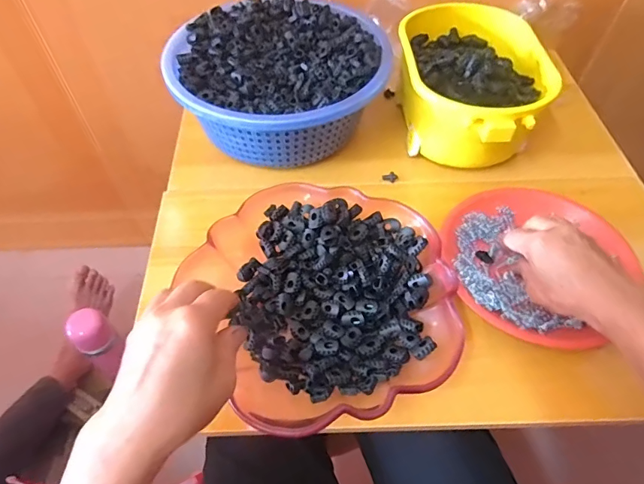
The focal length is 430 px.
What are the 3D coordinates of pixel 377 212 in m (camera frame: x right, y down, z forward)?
(0.057, -0.029, 0.450)

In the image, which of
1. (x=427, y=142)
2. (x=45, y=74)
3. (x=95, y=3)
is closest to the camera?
(x=427, y=142)

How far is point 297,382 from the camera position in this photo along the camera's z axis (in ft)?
1.193

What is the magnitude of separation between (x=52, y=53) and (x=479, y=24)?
25.48 inches

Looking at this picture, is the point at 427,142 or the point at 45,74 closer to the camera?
the point at 427,142

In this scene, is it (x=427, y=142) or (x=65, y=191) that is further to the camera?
(x=65, y=191)

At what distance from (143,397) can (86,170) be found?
0.812 meters

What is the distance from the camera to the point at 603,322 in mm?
348

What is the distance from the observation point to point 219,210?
521 mm

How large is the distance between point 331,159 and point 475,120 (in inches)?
7.83

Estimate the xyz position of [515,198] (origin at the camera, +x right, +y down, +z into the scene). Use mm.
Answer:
(220, -48, 505)

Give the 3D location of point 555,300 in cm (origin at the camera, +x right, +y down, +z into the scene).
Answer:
(19.9, 5.1, 37.3)

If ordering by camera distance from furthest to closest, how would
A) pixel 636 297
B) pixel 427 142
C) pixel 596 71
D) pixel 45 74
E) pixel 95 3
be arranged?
1. pixel 596 71
2. pixel 45 74
3. pixel 95 3
4. pixel 427 142
5. pixel 636 297

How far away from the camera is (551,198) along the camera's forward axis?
49.7cm

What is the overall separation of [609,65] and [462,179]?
3.267 feet

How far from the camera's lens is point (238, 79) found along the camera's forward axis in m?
0.518

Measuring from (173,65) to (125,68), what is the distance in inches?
9.79

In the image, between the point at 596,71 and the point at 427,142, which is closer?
the point at 427,142

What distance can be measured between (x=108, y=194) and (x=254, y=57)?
1.859ft

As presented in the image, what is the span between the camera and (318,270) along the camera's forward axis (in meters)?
0.425

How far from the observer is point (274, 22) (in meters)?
0.577

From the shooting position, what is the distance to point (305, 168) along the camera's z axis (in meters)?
0.583

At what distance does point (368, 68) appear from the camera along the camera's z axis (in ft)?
1.692
